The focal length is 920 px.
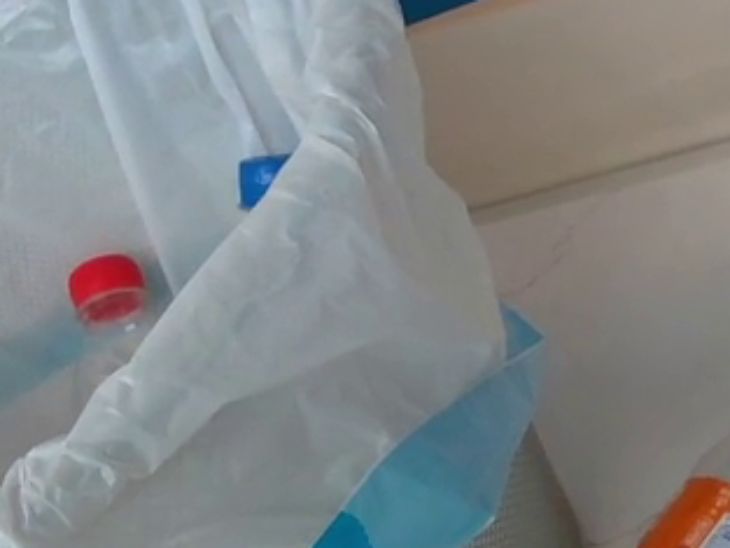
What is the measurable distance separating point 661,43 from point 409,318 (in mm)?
391

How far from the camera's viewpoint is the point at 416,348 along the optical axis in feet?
0.619

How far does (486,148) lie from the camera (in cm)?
58.0

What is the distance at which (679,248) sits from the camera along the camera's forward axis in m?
0.495

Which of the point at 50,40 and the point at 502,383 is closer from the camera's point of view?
the point at 502,383

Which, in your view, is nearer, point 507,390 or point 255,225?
point 255,225

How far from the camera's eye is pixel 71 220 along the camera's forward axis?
0.391m

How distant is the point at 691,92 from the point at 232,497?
450 mm

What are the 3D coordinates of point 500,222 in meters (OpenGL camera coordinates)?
(0.084, 0.031, -0.574)

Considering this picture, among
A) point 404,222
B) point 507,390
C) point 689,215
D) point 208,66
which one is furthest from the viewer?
point 689,215

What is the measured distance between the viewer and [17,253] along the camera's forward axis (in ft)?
1.274

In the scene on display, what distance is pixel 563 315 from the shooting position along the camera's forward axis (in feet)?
1.640

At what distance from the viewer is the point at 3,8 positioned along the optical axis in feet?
1.144

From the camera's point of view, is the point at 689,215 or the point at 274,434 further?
the point at 689,215

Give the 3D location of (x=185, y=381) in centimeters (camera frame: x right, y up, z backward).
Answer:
(-3.1, -1.9, -15.8)

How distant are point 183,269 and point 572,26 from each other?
0.261m

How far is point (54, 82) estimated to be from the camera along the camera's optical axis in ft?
1.185

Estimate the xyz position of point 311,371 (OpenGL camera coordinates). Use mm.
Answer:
(-10, -18, -171)

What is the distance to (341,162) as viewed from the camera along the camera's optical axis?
180 mm

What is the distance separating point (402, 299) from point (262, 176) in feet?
0.589

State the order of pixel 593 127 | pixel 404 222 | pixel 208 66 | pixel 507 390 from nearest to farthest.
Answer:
pixel 404 222
pixel 507 390
pixel 208 66
pixel 593 127

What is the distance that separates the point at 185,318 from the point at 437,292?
6.0cm

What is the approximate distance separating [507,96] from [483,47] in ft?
0.117
